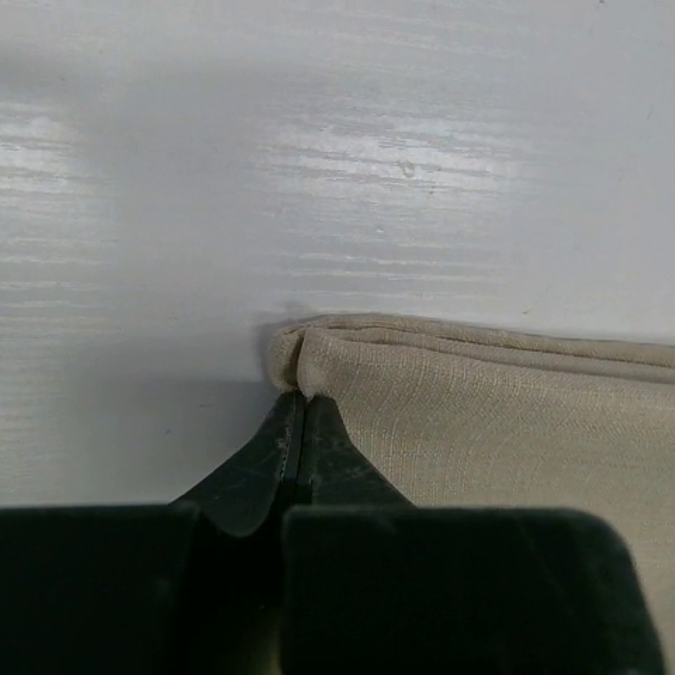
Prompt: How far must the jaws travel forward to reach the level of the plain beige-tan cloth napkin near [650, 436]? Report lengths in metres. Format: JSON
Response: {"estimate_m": 0.009}

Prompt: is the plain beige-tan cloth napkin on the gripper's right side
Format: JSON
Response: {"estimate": true}

